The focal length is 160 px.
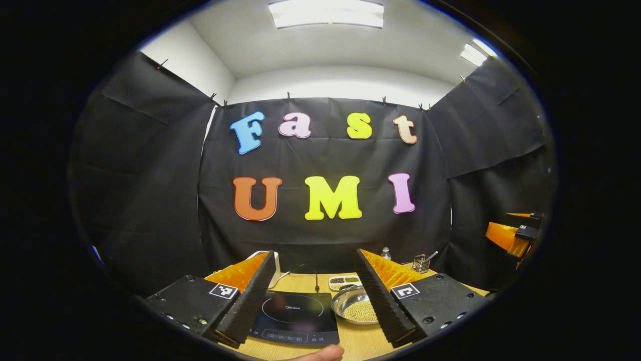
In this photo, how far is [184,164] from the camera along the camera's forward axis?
735 mm

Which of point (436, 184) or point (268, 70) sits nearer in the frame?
point (436, 184)

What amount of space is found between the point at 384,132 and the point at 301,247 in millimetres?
1043

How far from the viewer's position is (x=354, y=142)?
102.5 centimetres

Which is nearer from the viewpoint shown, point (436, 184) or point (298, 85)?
point (436, 184)

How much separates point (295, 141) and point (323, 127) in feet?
0.760

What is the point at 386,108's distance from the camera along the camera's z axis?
1.111 metres

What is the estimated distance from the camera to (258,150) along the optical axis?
38.88 inches

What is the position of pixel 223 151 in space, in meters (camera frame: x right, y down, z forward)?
(-0.665, -0.246, 0.955)

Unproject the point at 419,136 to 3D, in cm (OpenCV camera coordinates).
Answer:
(77.8, -40.6, 100.2)

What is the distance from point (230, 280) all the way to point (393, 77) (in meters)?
2.627

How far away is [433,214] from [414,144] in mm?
588

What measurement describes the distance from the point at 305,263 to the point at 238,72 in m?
3.009

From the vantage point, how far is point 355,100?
3.721 feet

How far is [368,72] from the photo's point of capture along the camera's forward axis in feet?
5.650

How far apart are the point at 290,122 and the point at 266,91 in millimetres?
1211

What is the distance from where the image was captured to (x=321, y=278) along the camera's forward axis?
26.84 inches

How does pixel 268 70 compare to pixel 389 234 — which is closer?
pixel 389 234

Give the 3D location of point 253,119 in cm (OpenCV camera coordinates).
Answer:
(-49.0, -54.6, 105.2)

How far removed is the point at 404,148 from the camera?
39.41 inches

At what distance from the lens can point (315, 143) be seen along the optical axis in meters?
1.019

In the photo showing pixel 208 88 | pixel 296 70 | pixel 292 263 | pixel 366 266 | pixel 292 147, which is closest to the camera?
pixel 366 266

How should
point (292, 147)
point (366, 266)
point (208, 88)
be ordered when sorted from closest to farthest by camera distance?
point (366, 266) → point (292, 147) → point (208, 88)
